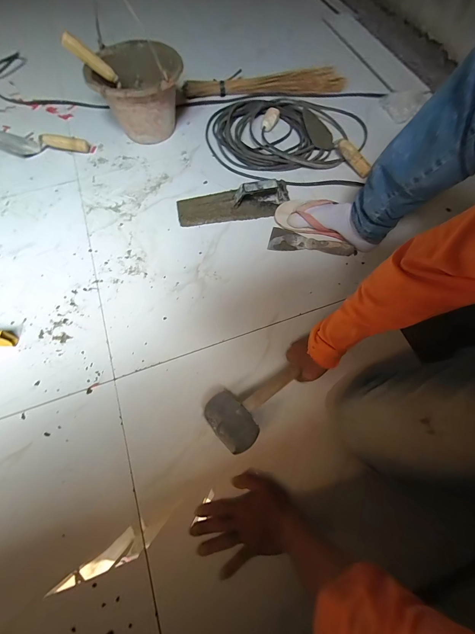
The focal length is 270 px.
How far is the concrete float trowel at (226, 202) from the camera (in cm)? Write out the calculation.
Edge pixels: (177, 211), (288, 195)
True size ≈ 29.1 cm
Apparent size = √((288 − 177)² + (211 − 195)²) = 112 px
Depth = focal length × true size ÷ apparent size = 270 × 29.1 ÷ 112 = 70.2 cm
